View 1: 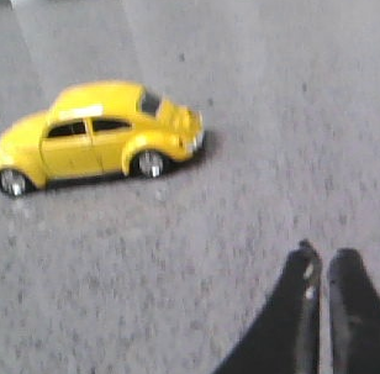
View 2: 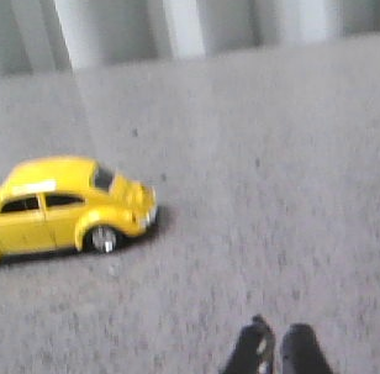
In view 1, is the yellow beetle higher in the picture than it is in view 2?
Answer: Yes.
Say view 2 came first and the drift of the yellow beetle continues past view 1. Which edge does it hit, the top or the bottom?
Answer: The top.
